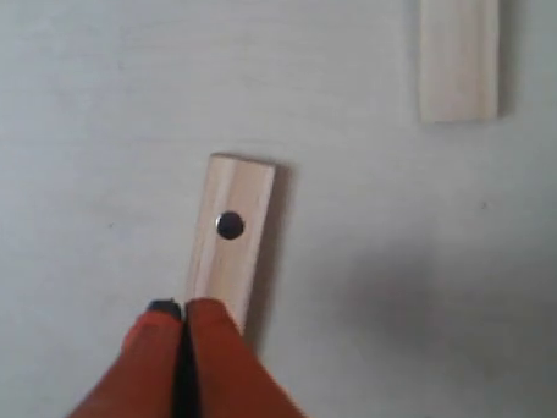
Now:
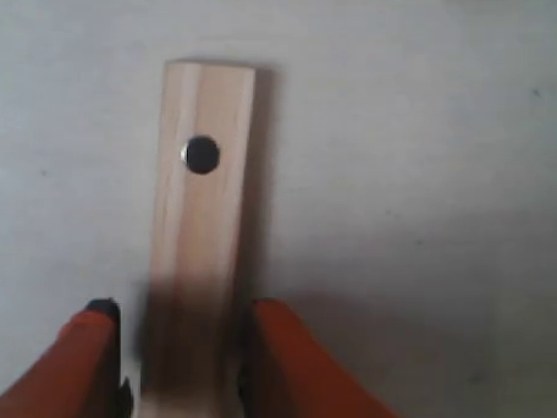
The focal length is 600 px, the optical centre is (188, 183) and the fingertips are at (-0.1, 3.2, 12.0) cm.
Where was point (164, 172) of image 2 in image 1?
[200, 236]
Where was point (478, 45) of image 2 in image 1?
[442, 168]
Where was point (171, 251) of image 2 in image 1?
[202, 292]
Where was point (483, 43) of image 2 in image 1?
[446, 166]
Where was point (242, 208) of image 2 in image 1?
[256, 267]
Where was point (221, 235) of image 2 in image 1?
[239, 285]
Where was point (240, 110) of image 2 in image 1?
[262, 195]
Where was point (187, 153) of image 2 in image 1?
[219, 223]
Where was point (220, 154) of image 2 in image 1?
[244, 226]
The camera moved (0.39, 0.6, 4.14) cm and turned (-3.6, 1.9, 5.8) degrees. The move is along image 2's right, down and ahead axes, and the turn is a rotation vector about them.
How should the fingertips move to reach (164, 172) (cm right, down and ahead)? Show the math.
Same point in image 1: (200, 236)
Lens distortion: small
With the camera's turn undone = (200, 236) rotated by (3.6, -1.9, -5.8) degrees = (183, 198)
Parallax in y = 198 - 172 = 26 px
Pixels from centre = 198 - 183 = 15 px
Depth = (focal length * move down - pixels from centre * move ahead) / parallax = (600 * 0.6 - 15 * 4.14) / 26 = (360 - 62.1) / 26 = 297.9 / 26 = 11.5 cm
Right of the camera = (x - centre x) * depth / focal length = (164 - 188) * 11.5 / 600 = -0.5 cm
Down from the camera = (y - centre y) * depth / focal length = (172 - 183) * 11.5 / 600 = -0.2 cm
Offset = (right, down, depth) - fingertips = (-0.5, -0.2, 11.5) - (-0.1, 3.2, 12.0) = (-0.4, -3.4, -0.5) cm
Between the fingers? no
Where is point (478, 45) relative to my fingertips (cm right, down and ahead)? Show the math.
Same point in image 1: (442, 168)
Lens distortion: small
With the camera's turn undone = (442, 168) rotated by (3.6, -1.9, -5.8) degrees = (415, 106)
Parallax in x = 415 - 478 = -63 px
Pixels from centre = 415 - 188 = 227 px
Depth = (focal length * move right - pixels from centre * move ahead) / parallax = (600 * 0.39 - 227 * 4.14) / (-63) = (234 - 939.78) / (-63) = -705.78 / (-63) = 11.2 cm
Right of the camera = (x - centre x) * depth / focal length = (478 - 188) * 11.2 / 600 = 5.4 cm
Down from the camera = (y - centre y) * depth / focal length = (45 - 183) * 11.2 / 600 = -2.6 cm
Offset = (right, down, depth) - fingertips = (5.4, -2.6, 11.2) - (-0.1, 3.2, 12.0) = (5.5, -5.8, -0.8) cm
Between the fingers? no
